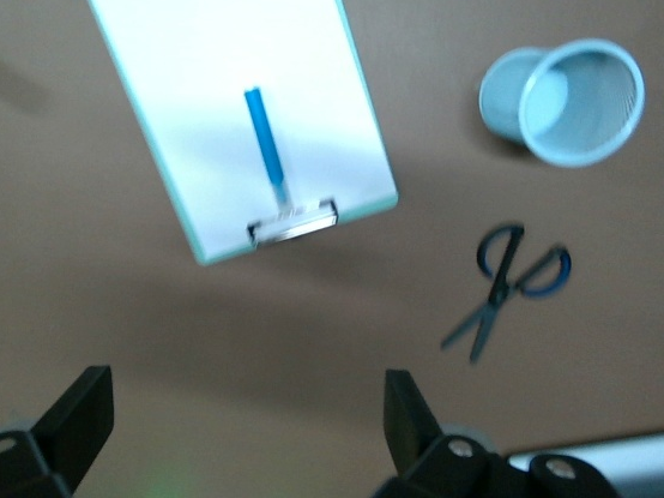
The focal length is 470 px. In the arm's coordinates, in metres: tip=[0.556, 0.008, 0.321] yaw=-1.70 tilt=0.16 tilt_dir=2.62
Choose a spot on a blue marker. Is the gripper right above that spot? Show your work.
Blue marker: pixel (252, 95)
Spot straight below the gripper: (288, 188)
Offset right in the picture ≈ -0.034 m
Offset up in the picture ≈ 0.093 m
Picture right, in the arm's axes = (cos(yaw), sin(yaw)) = (cos(-1.70), sin(-1.70)) = (-0.129, -0.992)
Picture up, in the arm's axes = (-sin(yaw), cos(yaw)) = (0.992, -0.129)
Move = offset right × picture right + offset up × picture up = -0.034 × (-0.129, -0.992) + 0.093 × (0.992, -0.129) = (0.097, 0.022) m
Goal = tip + move = (0.556, 0.008) + (0.097, 0.022) = (0.653, 0.030) m
Length of the move = √(0.097² + 0.022²) = 0.099 m
Lined up (within 0.02 m)? 0.099 ≥ 0.02, so no
